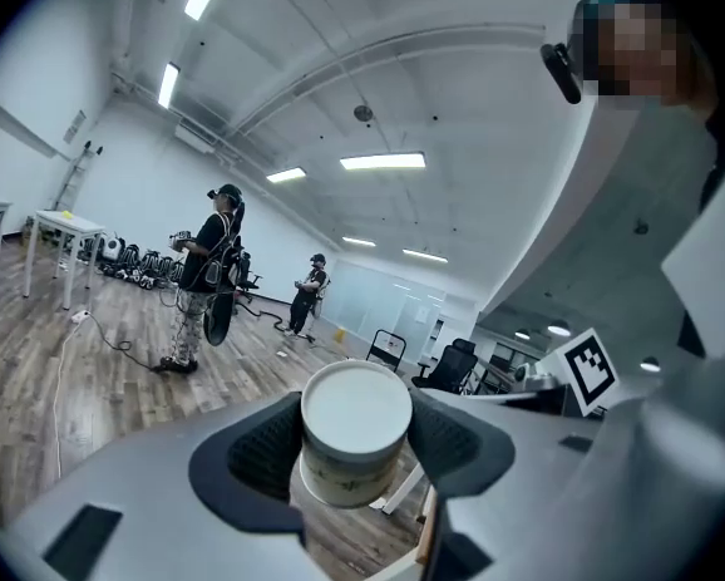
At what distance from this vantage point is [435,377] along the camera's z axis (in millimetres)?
2513

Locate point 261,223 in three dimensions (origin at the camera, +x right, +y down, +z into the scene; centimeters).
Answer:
(-290.3, -196.3, 493.8)

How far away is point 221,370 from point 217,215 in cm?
139.6

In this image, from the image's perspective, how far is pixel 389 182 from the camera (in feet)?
12.728

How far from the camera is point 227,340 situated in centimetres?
206.9

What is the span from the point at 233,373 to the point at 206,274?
40.77 inches

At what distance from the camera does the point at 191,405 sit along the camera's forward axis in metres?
0.880

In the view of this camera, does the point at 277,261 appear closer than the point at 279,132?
No

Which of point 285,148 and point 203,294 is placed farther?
point 285,148

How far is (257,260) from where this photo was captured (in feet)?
16.923

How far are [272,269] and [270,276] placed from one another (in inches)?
10.03

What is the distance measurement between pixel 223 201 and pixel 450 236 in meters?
5.263

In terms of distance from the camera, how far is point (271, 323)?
3.707 m

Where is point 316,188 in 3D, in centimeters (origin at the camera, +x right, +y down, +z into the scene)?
(-128.3, -293.6, 501.0)

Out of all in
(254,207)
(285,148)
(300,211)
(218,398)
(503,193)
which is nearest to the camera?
(218,398)

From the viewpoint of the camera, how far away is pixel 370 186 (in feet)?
13.929

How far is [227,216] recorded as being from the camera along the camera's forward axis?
47.47 inches

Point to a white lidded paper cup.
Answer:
[356, 409]
